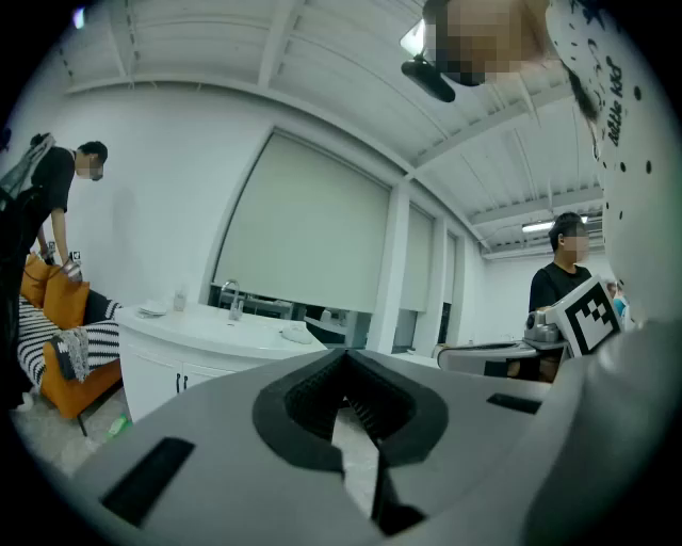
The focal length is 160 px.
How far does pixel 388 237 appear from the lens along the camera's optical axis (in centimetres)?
139.9

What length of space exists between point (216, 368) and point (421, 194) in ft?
6.969

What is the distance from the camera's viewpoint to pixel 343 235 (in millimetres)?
1226

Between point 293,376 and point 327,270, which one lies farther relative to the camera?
point 327,270

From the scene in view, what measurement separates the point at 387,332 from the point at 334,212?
106.1 cm

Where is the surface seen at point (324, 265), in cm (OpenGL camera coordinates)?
(-11.3, 4.6, -115.1)

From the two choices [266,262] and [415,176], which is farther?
[415,176]

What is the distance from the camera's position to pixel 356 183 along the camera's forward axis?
1284 millimetres

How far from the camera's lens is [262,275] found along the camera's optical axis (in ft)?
3.126

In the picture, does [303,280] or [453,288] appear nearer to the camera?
[303,280]

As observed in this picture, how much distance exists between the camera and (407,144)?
1189 mm

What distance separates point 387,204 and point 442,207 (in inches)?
33.43

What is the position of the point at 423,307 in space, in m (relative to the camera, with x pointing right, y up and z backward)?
(0.966, -0.421, -1.715)

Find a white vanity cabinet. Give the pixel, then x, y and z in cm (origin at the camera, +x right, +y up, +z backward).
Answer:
[203, 351], at (-55.6, -32.5, -49.4)

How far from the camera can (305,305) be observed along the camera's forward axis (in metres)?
1.154

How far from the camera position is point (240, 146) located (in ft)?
2.373

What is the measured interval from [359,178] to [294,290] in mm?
1095

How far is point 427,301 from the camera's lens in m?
1.749
